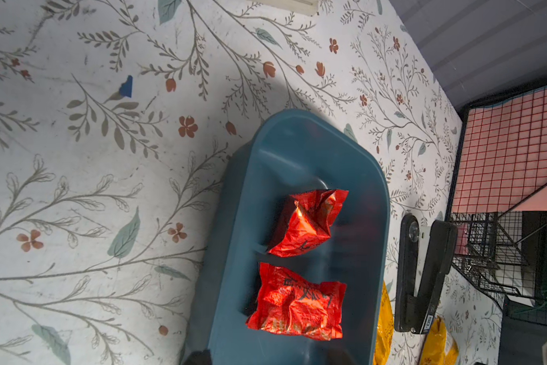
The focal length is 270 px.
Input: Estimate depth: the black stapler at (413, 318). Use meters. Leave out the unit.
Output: 0.371
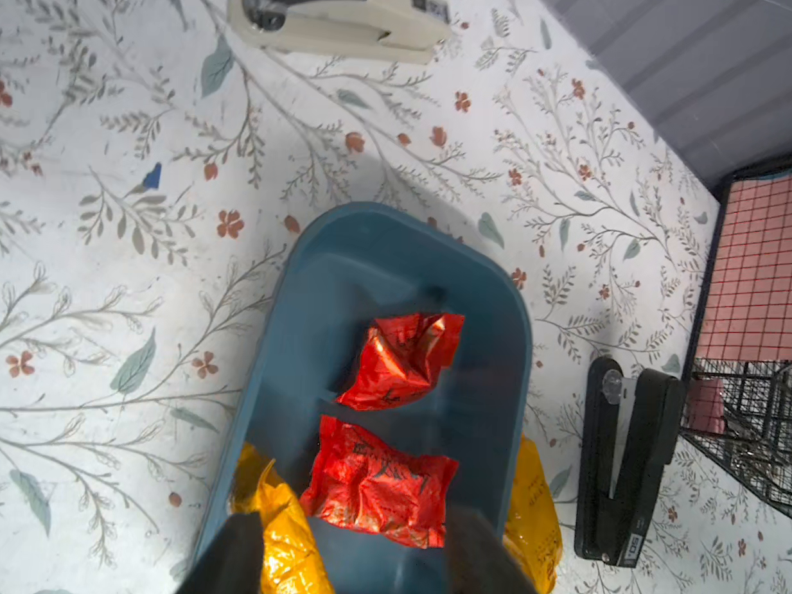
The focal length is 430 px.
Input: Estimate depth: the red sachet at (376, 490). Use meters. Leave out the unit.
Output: 0.249
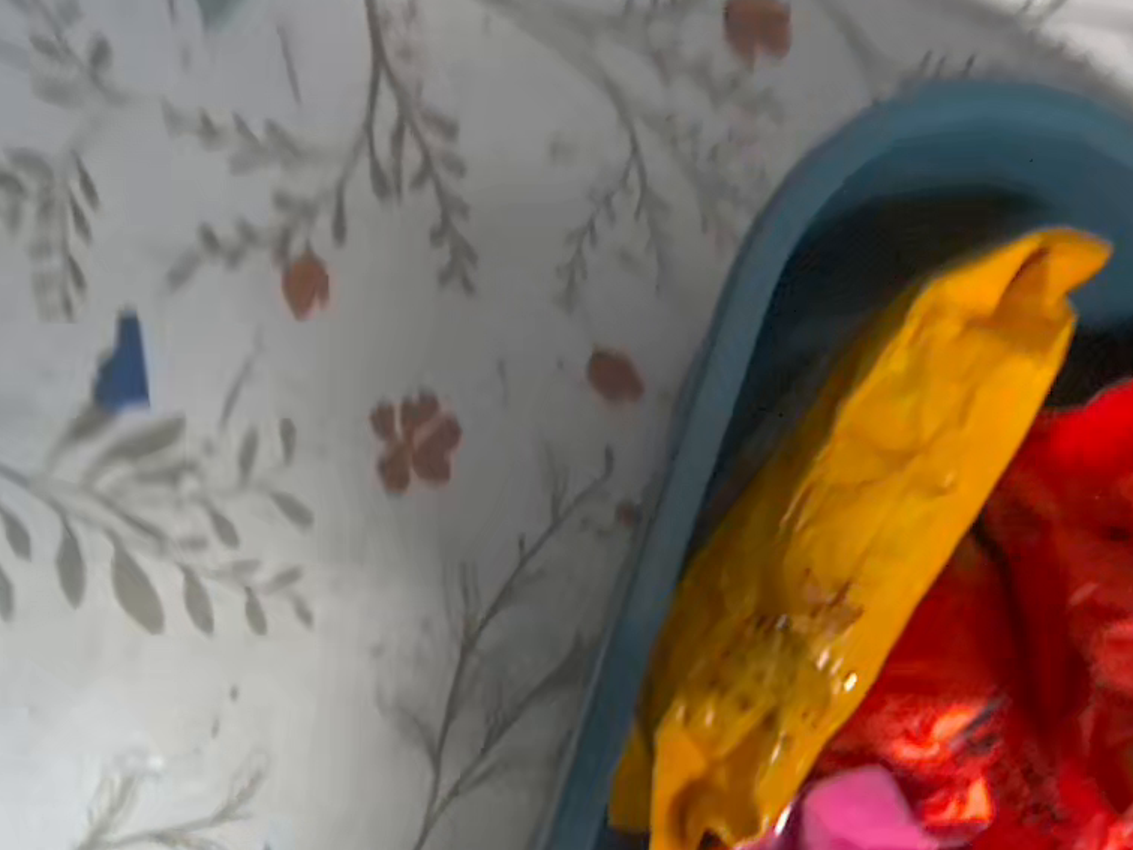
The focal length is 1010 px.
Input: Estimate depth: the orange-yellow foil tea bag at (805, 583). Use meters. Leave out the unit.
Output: 0.142
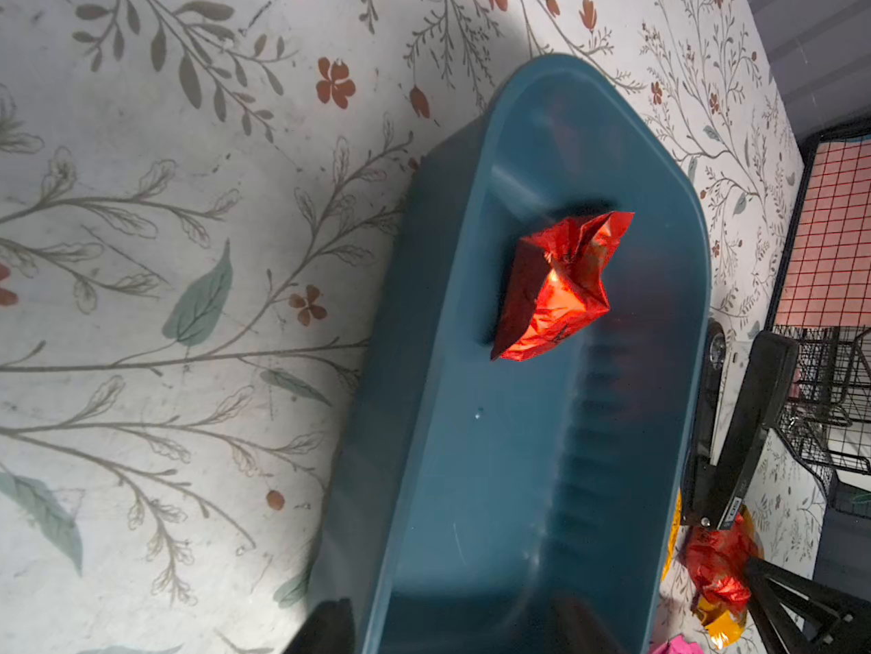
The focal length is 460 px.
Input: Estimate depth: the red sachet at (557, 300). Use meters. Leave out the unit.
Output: 0.205
